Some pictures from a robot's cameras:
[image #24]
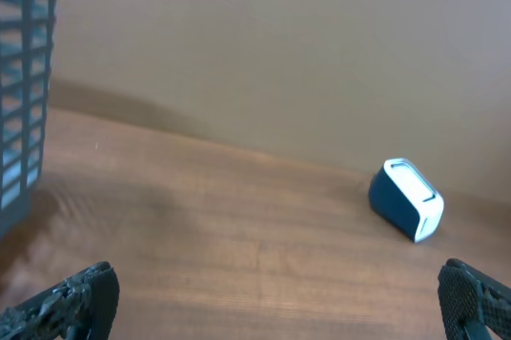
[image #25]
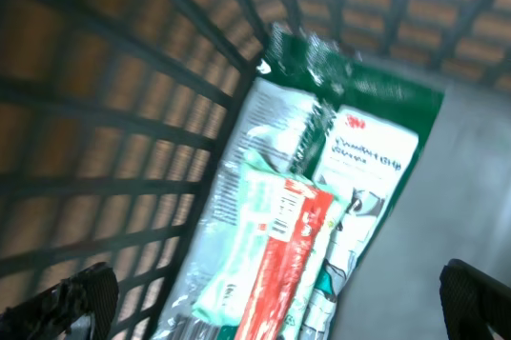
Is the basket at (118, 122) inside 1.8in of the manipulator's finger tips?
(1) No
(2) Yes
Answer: (1) No
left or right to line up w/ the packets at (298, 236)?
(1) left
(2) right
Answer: (2) right
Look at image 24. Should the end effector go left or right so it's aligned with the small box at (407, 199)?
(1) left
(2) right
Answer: (2) right
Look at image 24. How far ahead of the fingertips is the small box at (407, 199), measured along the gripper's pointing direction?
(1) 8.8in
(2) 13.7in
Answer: (2) 13.7in
